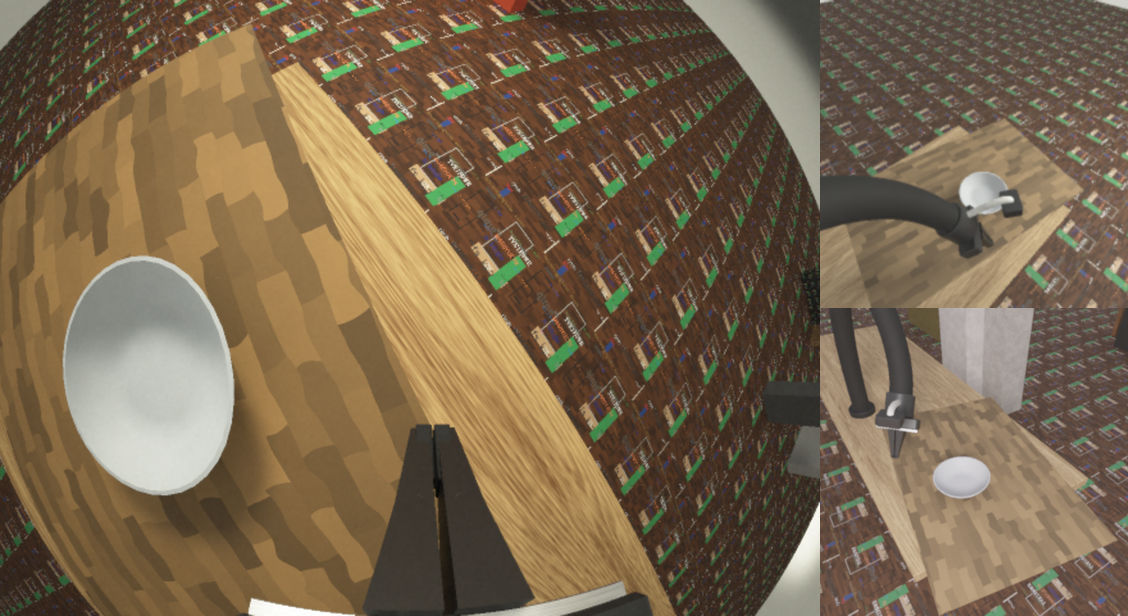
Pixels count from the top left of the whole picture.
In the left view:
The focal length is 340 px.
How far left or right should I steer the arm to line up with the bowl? 7.4 inches to the left
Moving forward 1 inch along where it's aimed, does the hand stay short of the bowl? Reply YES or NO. YES
